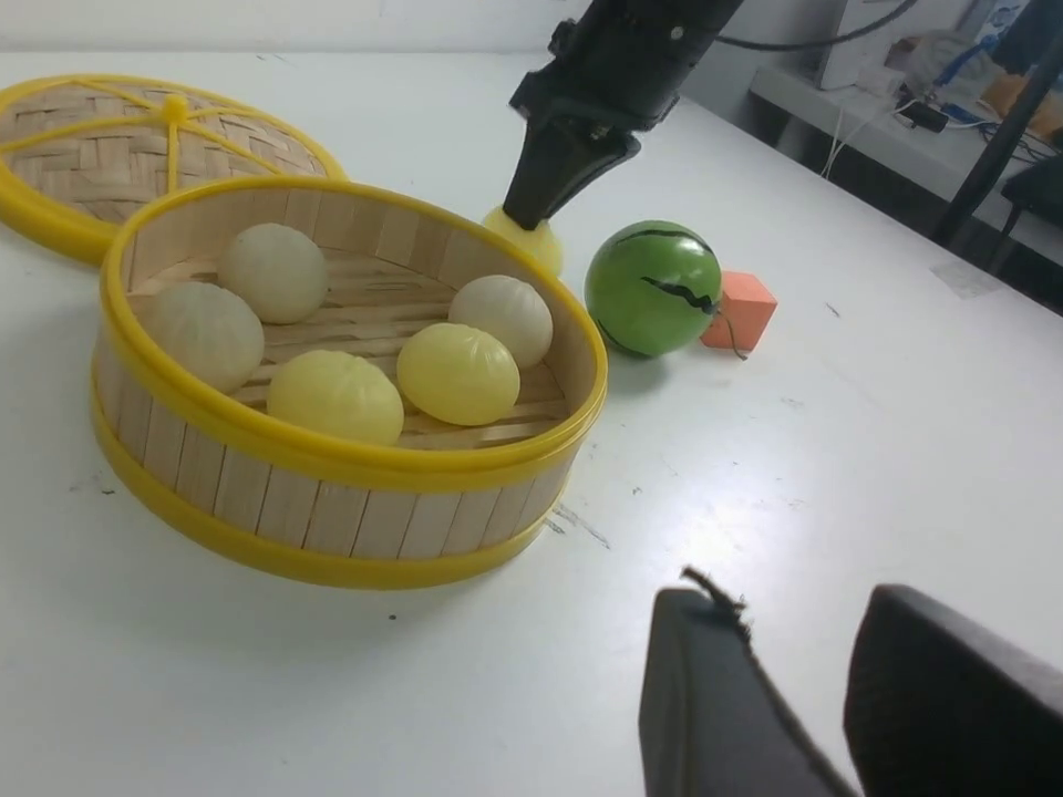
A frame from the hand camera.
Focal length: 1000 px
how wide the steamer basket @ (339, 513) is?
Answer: Around 7.6in
